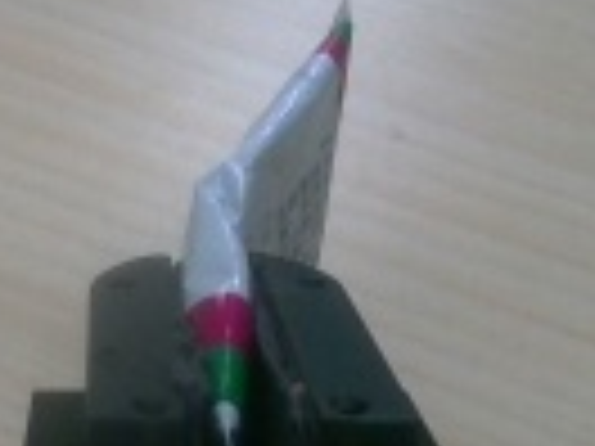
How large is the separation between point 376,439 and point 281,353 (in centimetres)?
1.5

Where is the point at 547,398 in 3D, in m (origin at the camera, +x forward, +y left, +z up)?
(0.184, -0.043, -0.032)

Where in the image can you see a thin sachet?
(281, 182)

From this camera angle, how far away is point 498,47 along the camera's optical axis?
0.262 meters

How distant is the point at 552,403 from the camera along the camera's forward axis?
183 millimetres

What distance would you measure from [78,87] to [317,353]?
140 millimetres

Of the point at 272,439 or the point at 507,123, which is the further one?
the point at 507,123

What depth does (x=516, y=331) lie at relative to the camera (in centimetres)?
19.3

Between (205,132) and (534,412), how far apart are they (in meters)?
0.085

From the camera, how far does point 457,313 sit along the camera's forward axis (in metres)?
0.193

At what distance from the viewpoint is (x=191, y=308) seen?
0.313ft

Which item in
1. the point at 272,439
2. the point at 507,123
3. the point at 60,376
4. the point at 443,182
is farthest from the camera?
the point at 507,123

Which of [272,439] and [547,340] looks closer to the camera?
[272,439]

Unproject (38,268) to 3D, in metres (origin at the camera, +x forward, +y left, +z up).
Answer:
(0.173, 0.047, -0.008)

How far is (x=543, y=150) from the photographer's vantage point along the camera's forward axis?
23.5 centimetres

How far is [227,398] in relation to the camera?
8.9 centimetres

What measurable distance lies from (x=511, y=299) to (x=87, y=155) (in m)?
0.088

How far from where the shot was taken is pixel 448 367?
0.599 feet
